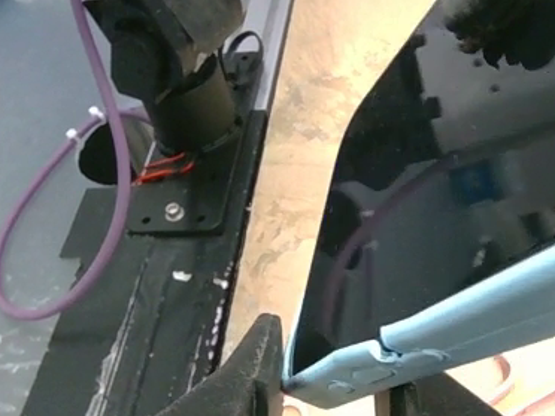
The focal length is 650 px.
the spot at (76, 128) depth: 56.3 cm
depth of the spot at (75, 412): 37.9 cm
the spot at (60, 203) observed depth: 50.4 cm
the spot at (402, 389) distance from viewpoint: 9.7 cm
